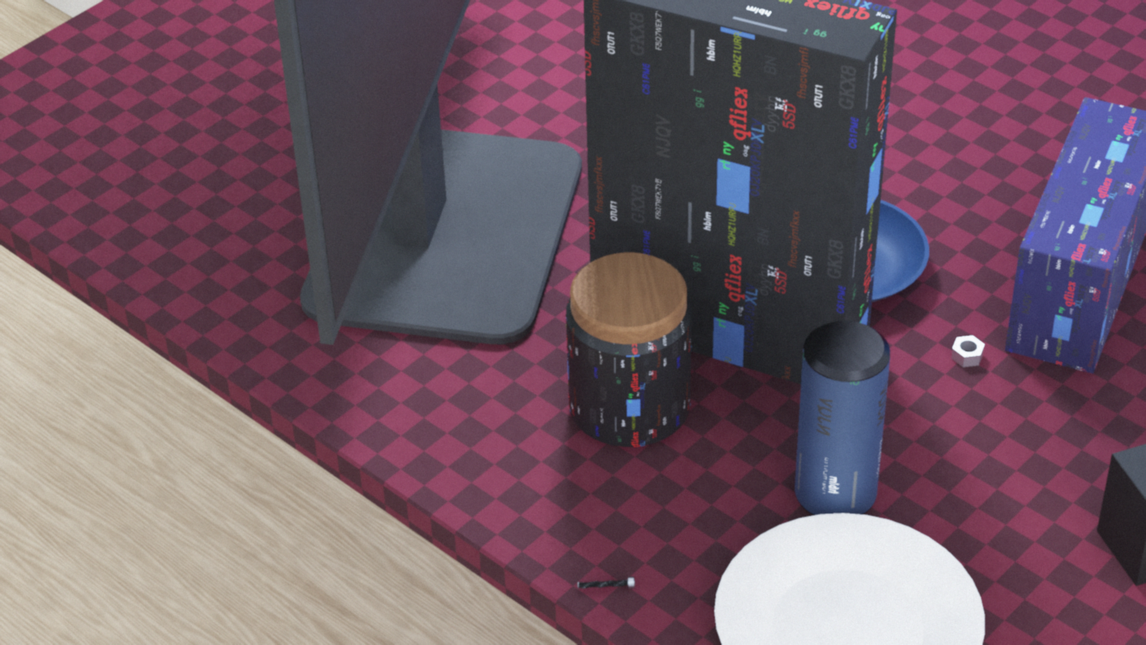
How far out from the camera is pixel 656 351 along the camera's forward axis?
58.27 inches

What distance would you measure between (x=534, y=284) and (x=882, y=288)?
0.809 feet

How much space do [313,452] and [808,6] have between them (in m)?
0.452

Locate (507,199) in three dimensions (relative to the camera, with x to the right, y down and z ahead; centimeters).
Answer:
(-4.9, -9.1, 171.7)

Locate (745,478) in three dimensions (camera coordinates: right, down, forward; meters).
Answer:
(0.113, 0.102, 1.520)

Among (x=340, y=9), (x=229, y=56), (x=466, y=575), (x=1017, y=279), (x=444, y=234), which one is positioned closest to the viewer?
(x=340, y=9)

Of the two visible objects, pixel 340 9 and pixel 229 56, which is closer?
pixel 340 9

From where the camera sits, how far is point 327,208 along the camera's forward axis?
1.364 m

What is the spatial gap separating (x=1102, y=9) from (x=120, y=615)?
125.1 centimetres

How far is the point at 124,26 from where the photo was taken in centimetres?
190.5

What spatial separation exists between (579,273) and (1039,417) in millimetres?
326

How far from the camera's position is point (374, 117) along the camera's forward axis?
4.741 ft

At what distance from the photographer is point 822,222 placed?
147.7 centimetres

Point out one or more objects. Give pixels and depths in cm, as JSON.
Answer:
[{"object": "nut", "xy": [967, 346], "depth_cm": 159.9}, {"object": "jar", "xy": [629, 349], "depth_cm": 147.7}]

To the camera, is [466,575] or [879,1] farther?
[466,575]

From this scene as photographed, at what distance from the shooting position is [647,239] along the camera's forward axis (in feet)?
5.103

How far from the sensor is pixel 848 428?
1.427m

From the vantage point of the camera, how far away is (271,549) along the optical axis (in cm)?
257.8
